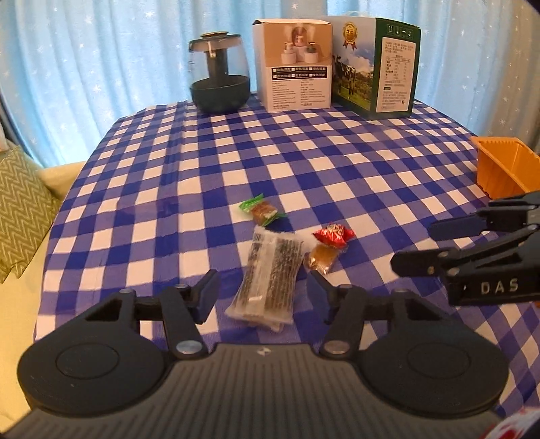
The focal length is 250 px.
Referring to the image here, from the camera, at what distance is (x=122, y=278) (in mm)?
207

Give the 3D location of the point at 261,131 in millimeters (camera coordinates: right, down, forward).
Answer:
(-3, -135, 402)

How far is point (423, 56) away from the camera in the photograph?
60.4cm

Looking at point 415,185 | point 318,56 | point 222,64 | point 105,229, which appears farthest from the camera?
point 222,64

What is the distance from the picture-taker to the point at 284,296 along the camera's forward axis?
176mm

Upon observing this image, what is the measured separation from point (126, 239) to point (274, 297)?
173 mm

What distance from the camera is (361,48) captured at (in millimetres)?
363

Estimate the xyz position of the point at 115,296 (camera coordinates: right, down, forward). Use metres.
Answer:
(-0.057, 0.032, 0.082)

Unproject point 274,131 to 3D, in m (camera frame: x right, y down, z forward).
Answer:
(0.018, -0.136, 0.403)

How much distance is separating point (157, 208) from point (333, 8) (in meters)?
0.76

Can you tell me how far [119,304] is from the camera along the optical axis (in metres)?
0.08

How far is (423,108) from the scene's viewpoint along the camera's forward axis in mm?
505

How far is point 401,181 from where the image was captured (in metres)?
0.29

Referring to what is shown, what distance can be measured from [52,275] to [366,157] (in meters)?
0.43

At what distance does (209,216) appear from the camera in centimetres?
26.4

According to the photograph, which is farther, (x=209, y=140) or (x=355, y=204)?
(x=209, y=140)

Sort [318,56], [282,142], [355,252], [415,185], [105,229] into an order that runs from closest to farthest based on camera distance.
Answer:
[355,252], [105,229], [415,185], [282,142], [318,56]

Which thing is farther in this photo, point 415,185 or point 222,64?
point 222,64

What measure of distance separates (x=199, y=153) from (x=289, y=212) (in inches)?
7.01

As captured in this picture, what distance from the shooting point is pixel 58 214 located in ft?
0.90

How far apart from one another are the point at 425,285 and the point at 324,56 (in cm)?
42.8

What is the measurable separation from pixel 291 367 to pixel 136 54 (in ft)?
2.94

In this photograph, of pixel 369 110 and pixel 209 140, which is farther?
pixel 369 110
